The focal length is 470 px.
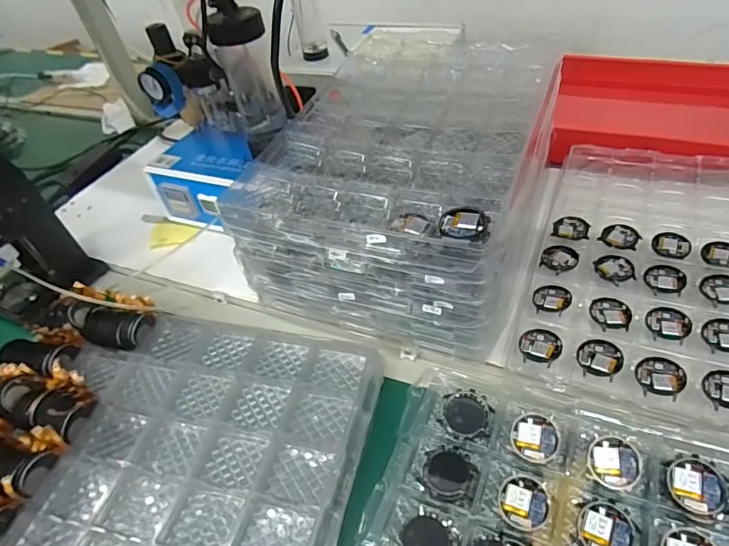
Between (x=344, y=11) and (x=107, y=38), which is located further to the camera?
(x=344, y=11)

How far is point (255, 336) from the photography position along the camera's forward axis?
1.930 ft

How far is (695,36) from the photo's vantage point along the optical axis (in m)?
1.522

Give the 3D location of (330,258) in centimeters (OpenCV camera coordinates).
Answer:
(-3.4, -1.5, 48.9)

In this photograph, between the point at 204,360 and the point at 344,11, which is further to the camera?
the point at 344,11

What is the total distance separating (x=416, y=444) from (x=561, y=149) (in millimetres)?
556

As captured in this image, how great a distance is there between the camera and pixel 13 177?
2.023 ft

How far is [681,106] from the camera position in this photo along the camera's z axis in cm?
83.0

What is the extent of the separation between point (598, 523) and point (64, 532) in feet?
1.619

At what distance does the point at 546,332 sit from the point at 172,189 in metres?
0.575

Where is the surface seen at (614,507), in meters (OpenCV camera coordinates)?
(0.214, 0.201, 0.387)

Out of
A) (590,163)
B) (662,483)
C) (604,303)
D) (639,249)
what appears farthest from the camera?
(590,163)

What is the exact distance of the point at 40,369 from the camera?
55.2 centimetres

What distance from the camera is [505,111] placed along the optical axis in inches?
22.31

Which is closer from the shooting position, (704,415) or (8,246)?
(704,415)

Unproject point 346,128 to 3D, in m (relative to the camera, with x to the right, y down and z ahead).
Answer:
(-0.022, -0.185, 0.606)

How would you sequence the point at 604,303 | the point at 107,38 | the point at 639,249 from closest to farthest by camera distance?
1. the point at 604,303
2. the point at 639,249
3. the point at 107,38

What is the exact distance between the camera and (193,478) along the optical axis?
469 millimetres

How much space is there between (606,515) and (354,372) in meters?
0.281

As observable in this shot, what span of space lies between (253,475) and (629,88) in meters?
0.938

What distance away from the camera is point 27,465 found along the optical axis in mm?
476

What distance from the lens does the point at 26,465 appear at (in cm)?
47.5

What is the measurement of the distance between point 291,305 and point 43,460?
0.948ft
